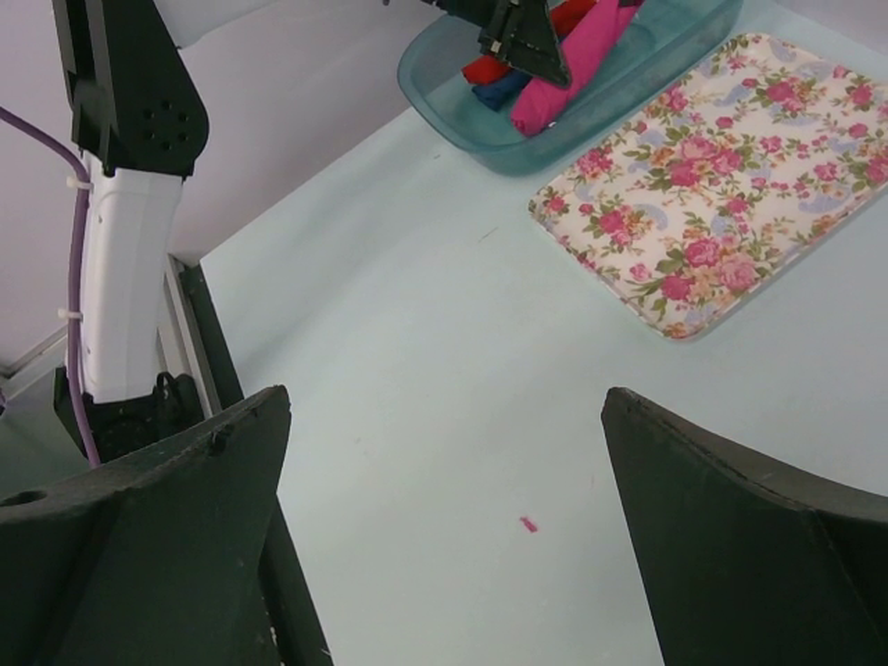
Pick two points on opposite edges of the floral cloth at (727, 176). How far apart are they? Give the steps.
Actual size: about 29.9 cm
Endpoints: (601, 278), (857, 73)
Size in the image = sqrt((857 - 601)^2 + (278 - 73)^2) = 328 px
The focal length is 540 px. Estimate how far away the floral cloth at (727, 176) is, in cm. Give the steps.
Distance from the camera = focal length * actual size / size in the image = 540 * 29.9 / 328 = 49.2 cm
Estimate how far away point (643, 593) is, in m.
0.380
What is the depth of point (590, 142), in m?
0.561
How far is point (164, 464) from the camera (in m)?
0.091
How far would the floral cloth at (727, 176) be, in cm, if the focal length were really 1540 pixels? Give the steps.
Distance from the camera = focal length * actual size / size in the image = 1540 * 29.9 / 328 = 140.4 cm
